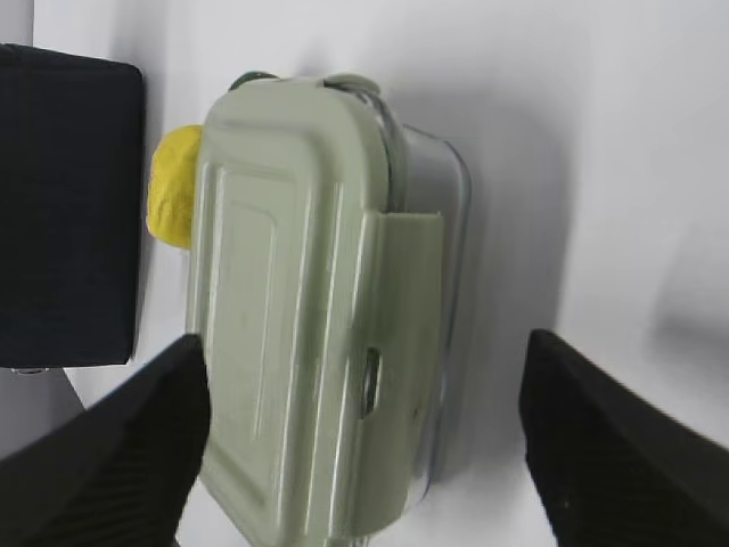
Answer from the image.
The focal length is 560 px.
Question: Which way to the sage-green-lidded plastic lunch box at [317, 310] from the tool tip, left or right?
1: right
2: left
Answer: 2: left

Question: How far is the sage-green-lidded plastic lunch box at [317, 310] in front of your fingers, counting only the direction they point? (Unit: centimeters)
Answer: 2.3 cm

